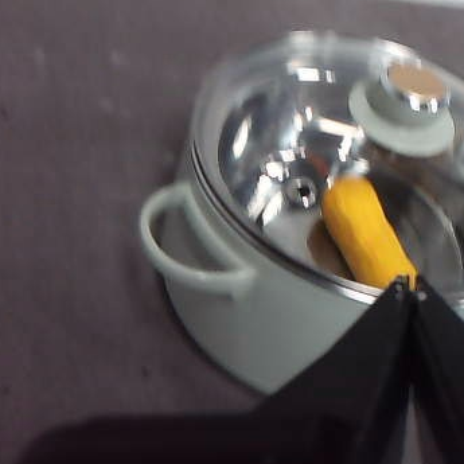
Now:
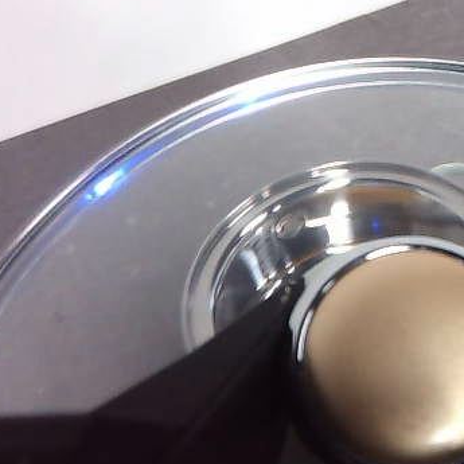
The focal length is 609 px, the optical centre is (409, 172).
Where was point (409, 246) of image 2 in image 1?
moved
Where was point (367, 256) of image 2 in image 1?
moved
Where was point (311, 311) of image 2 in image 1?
moved
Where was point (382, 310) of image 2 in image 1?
moved
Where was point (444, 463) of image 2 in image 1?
moved
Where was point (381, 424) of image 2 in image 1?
moved
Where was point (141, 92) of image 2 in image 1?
out of view
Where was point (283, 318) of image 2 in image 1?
on the gripper
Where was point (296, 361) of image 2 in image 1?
on the gripper
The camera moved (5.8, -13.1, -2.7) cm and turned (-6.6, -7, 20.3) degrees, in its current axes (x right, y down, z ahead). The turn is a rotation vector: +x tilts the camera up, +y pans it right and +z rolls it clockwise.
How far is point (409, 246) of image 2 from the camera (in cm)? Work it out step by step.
Same point in image 1: it moved, so can't triangulate
Estimated depth: about 11.3 cm
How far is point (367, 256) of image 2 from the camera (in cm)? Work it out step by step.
Same point in image 1: it moved, so can't triangulate
Estimated depth: about 11.1 cm
